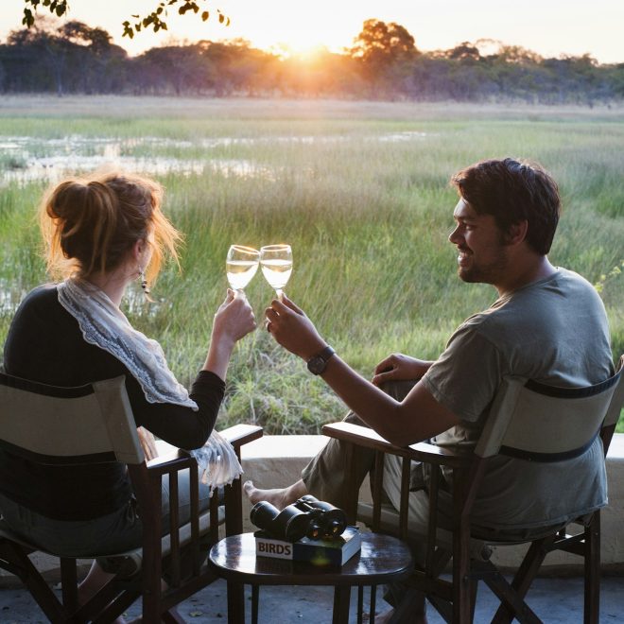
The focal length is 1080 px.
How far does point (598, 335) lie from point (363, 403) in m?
0.51

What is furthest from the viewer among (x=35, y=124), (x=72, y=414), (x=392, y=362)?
(x=35, y=124)

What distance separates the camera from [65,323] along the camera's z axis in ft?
6.95

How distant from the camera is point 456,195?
13.0 feet

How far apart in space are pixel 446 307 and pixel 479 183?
1.67 m

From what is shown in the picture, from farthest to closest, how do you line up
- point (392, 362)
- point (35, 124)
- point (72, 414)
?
1. point (35, 124)
2. point (392, 362)
3. point (72, 414)

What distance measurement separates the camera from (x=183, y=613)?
113 inches

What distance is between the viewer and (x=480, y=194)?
226 cm

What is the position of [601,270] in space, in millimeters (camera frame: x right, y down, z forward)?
(1077, -153, 4008)

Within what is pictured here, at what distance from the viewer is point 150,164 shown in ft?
12.7

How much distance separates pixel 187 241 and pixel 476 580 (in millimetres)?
1923

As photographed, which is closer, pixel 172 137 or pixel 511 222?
pixel 511 222

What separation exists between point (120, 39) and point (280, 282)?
174cm

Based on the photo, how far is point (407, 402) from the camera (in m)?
2.19

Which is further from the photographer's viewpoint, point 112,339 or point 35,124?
point 35,124

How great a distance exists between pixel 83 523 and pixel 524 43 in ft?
8.49

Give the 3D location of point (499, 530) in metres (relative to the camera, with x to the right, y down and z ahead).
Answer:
(0.39, 0.46, 2.25)

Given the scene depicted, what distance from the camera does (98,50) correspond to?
3.85m

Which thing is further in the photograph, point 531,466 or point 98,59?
point 98,59

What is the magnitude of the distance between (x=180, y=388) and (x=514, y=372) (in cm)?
67

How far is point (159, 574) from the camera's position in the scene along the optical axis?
83.3 inches

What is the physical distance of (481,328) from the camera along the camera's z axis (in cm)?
210

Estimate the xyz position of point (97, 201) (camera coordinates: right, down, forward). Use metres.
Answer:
(-0.43, -0.22, 2.18)
